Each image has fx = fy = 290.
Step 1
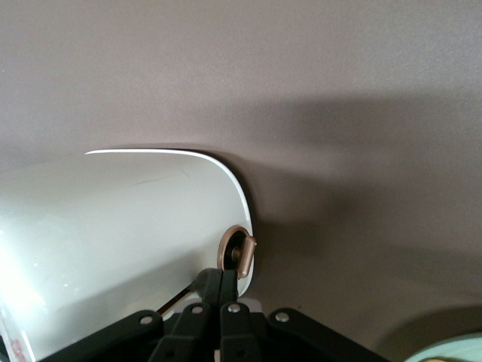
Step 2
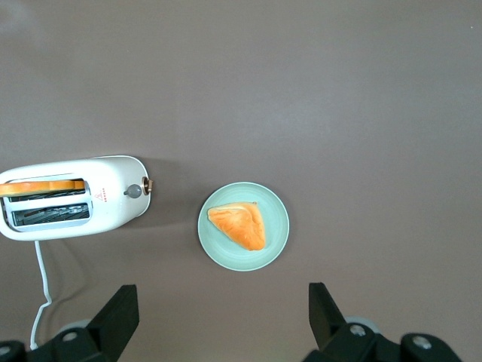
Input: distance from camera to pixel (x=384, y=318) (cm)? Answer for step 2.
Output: It's 68.7 cm away.
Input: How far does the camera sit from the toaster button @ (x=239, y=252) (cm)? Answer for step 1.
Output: Close to 20.6 cm.
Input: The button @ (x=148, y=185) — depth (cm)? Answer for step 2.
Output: Approximately 60.6 cm.
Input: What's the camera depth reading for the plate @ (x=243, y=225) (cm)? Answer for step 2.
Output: The camera is 61.5 cm from the plate @ (x=243, y=225).
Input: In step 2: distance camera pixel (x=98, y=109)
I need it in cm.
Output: The camera is 62.4 cm from pixel (x=98, y=109).
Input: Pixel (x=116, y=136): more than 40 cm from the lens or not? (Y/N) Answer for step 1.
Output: N
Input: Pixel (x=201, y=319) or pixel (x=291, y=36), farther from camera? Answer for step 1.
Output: My answer is pixel (x=291, y=36).
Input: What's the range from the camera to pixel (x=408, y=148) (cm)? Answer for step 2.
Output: I'd estimate 64.9 cm.
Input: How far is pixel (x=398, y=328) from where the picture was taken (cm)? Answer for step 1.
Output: Approximately 20.2 cm.
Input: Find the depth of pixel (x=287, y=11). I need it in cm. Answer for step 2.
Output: I'd say 61.4 cm.
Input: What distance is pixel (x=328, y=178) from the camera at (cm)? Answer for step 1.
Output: Looks like 20.2 cm.
